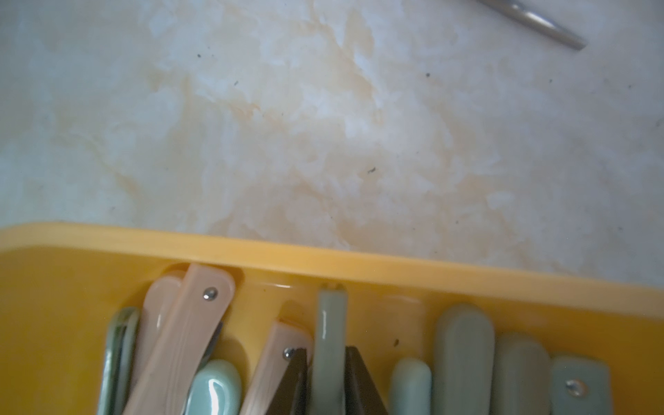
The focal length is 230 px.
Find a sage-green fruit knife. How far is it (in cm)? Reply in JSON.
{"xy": [329, 323], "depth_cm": 7.8}
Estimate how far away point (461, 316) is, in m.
0.095
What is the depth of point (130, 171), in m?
0.125
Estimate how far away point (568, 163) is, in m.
0.111
